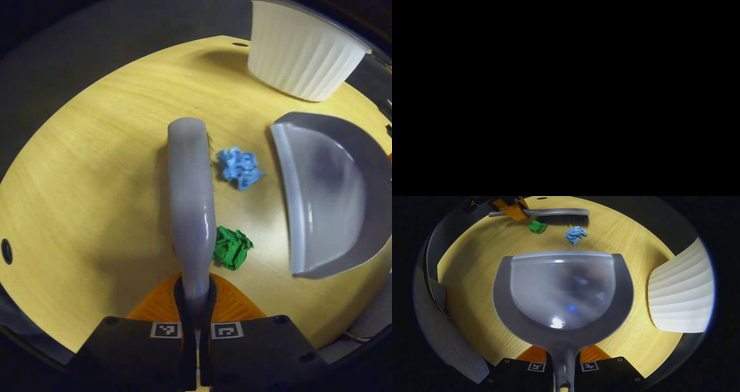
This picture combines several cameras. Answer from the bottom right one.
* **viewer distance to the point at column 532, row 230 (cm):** 21.9
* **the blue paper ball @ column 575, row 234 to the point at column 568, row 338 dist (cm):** 24.7
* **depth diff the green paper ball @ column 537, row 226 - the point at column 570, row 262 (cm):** 3.9
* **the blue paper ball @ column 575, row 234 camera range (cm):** 20.8
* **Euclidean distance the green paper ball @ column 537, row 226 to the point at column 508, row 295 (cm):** 21.7
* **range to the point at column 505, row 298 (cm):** 14.1
